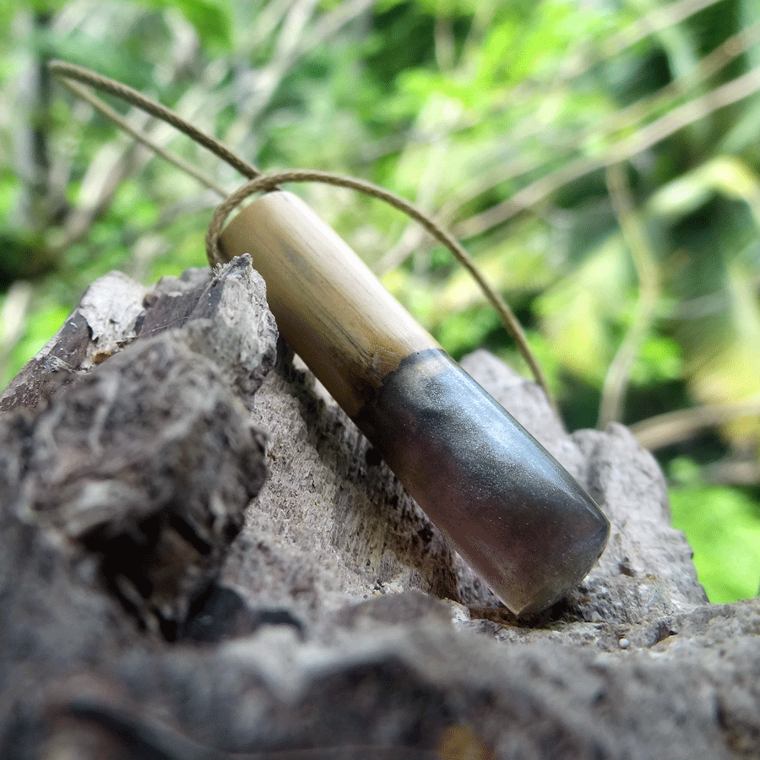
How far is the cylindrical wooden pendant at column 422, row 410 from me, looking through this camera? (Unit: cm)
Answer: 6.3 centimetres
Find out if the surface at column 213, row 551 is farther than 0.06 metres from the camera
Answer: no
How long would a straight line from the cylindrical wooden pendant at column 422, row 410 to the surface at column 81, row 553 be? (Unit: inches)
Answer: 1.2 inches
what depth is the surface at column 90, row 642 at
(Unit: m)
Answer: 0.041 metres
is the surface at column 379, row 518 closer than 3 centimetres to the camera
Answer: no
